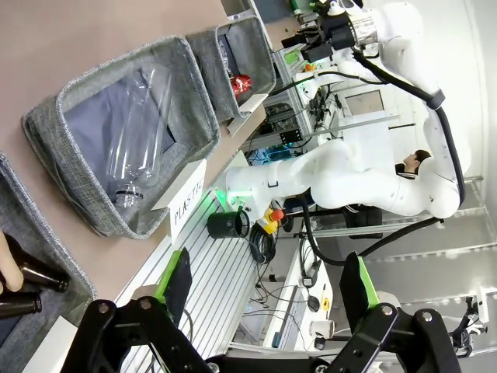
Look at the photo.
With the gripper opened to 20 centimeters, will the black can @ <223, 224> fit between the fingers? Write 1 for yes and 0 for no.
1

